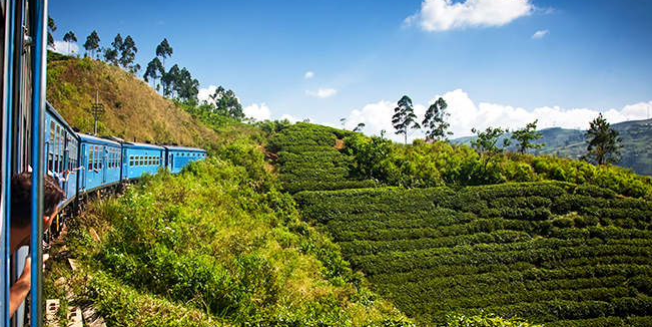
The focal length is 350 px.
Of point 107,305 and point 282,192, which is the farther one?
point 282,192

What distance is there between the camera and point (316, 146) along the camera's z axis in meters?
27.2

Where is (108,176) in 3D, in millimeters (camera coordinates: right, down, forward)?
(-7186, 414, 11851)

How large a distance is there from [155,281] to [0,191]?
6.43 meters

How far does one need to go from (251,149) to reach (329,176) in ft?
19.0

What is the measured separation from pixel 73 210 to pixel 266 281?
5.37m

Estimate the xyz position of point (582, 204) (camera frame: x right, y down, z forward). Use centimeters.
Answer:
(1451, 229, 1966)

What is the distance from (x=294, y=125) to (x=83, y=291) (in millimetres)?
27399

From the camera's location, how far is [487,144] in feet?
73.9

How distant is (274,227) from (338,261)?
332 centimetres

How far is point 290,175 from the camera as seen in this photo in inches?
867

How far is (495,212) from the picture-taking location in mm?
18924

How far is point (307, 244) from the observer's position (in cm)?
1537

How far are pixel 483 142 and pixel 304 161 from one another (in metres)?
11.8

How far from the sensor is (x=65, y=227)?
8.21m

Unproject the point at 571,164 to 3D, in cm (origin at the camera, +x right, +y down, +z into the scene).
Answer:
(1713, 3, 2429)

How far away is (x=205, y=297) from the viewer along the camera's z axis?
727 centimetres

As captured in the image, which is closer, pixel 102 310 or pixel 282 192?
pixel 102 310

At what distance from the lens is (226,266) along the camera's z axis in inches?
341

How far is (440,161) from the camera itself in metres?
23.9

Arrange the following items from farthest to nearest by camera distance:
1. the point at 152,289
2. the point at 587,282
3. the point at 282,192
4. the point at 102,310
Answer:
1. the point at 282,192
2. the point at 587,282
3. the point at 152,289
4. the point at 102,310

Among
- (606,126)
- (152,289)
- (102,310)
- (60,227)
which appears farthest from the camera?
(606,126)
